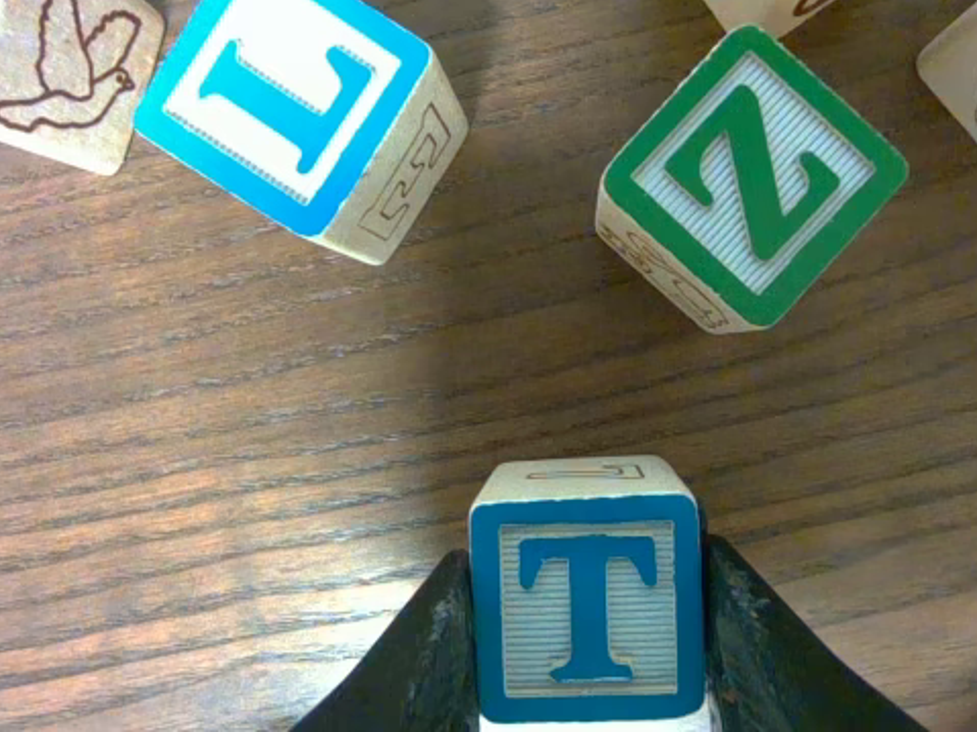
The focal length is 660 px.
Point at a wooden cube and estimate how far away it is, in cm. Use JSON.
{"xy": [37, 60], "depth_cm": 9.3}
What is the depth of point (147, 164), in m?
0.12
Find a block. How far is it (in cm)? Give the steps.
Pixel: (753, 174)
Opposite edges: (657, 110), (826, 264)
Size in the image = √((826 − 657)² + (264 − 110)²) = 229 px
Real size ≈ 2.9 cm
Depth = focal length × real size ÷ size in the image = 660 × 2.9 ÷ 229 = 8.4 cm
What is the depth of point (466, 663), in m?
0.08
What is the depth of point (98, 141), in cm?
10.8
